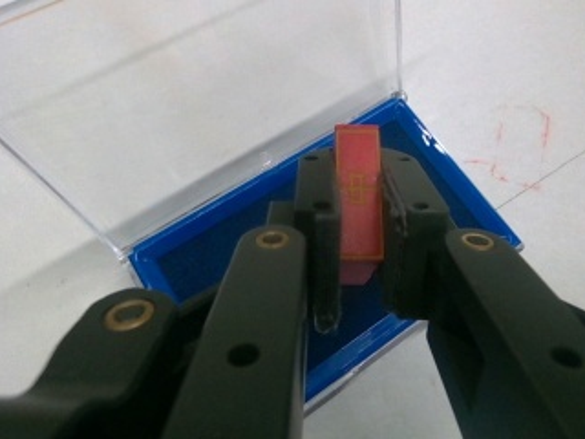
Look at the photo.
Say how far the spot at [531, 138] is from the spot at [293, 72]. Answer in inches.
4.8in

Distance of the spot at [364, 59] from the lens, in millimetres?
That's 201mm.

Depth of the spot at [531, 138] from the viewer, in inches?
Maybe 7.2in.

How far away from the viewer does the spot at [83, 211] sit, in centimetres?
17.9cm.

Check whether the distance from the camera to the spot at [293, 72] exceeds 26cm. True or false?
false

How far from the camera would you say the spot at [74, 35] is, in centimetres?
It's roughly 20.9cm from the lens.

